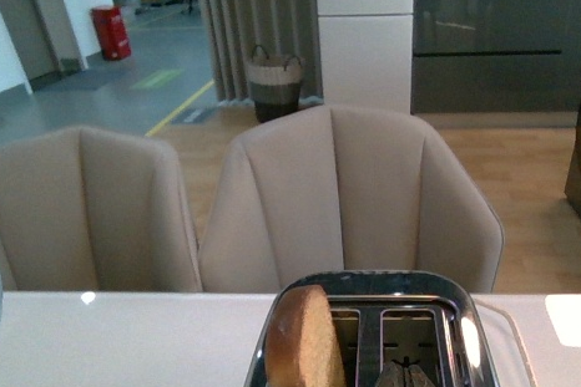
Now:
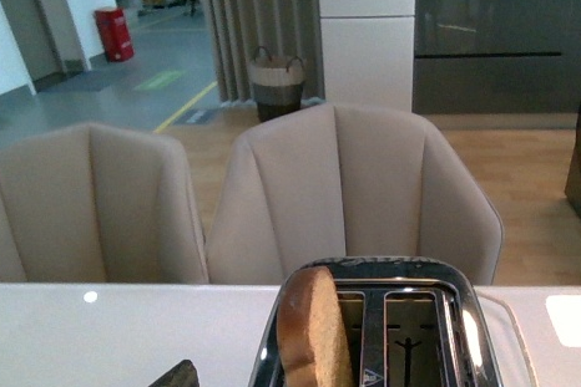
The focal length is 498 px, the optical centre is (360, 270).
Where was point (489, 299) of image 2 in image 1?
[489, 308]
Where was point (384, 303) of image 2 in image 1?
[381, 321]
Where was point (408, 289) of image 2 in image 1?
[406, 306]
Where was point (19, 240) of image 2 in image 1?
[8, 246]
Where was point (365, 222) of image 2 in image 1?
[363, 226]
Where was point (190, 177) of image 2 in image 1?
[183, 181]
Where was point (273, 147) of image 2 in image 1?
[268, 150]
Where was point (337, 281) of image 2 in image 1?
[331, 298]
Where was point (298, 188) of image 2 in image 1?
[294, 192]
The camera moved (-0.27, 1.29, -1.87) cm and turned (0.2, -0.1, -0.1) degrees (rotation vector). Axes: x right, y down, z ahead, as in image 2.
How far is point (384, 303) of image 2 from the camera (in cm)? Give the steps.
In image 1: (381, 321)
Lens distortion: small
With the camera's turn undone = (381, 321) rotated by (-0.2, 0.1, 0.1) degrees = (382, 323)
Disparity in y = 323 − 303 = 20 px
Pixels from centre = 323 − 270 = 53 px
Depth = (focal length × move down − pixels from centre × move ahead) ÷ disparity = (498 × 1.29 − 53 × (-1.87)) ÷ 20 = (642.42 − (-99.11)) ÷ 20 = 741.53 ÷ 20 = 37.1 cm
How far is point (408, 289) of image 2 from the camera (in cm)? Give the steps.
In image 1: (406, 306)
Lens distortion: small
With the camera's turn undone = (406, 306) rotated by (-0.2, 0.1, 0.1) degrees = (407, 308)
Disparity in y = 308 − 289 = 19 px
Pixels from centre = 308 − 270 = 38 px
Depth = (focal length × move down − pixels from centre × move ahead) ÷ disparity = (498 × 1.29 − 38 × (-1.87)) ÷ 19 = (642.42 − (-71.06)) ÷ 19 = 713.48 ÷ 19 = 37.6 cm
